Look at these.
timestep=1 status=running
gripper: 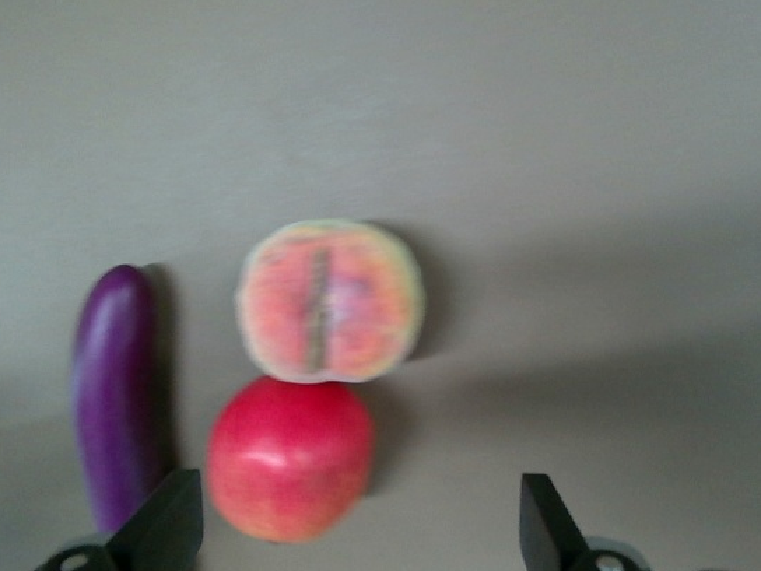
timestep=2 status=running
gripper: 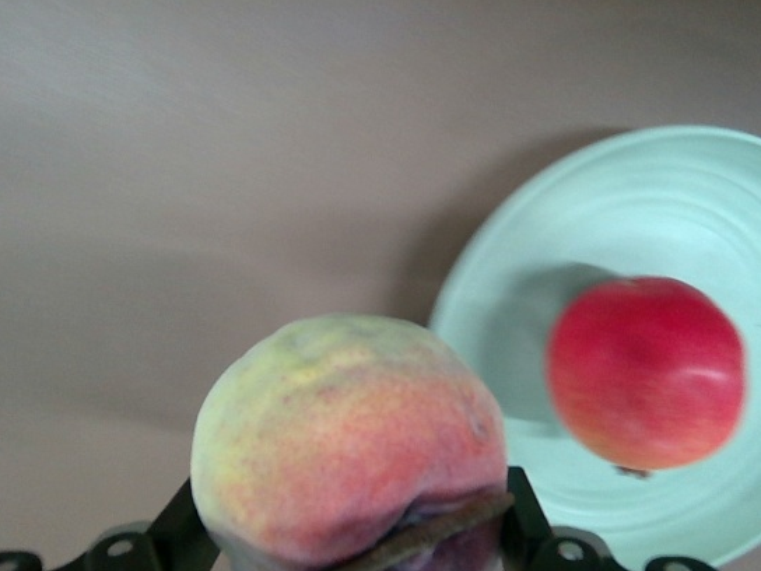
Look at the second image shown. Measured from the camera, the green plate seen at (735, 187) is 254 mm away.
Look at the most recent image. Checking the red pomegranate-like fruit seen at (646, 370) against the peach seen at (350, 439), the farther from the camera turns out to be the red pomegranate-like fruit.
